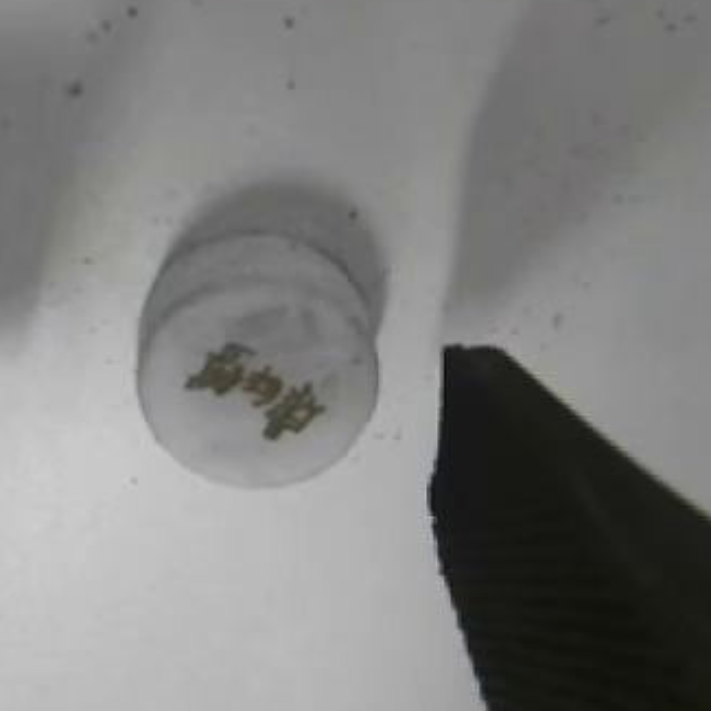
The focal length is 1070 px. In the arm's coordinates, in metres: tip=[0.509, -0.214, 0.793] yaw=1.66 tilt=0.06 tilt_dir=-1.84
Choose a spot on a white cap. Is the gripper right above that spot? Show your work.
White cap: at (259, 357)
Where the gripper would land: (204, 394)
Offset right in the image ≈ 0.007 m
Offset up in the image ≈ 0.005 m
Image right, in the arm's axes = (cos(yaw), sin(yaw)) = (cos(1.66), sin(1.66)) = (-0.089, 0.996)
Image up, in the arm's axes = (-sin(yaw), cos(yaw)) = (-0.996, -0.089)
Move = offset right × image right + offset up × image up = 0.007 × (-0.089, 0.996) + 0.005 × (-0.996, -0.089) = (-0.006, 0.007) m
New position = tip + move = (0.509, -0.214) + (-0.006, 0.007) = (0.503, -0.207) m
Length of the move = √((-0.006)² + 0.007²) = 0.009 m
Lined up (within 0.02 m)? 0.009 < 0.02, so yes
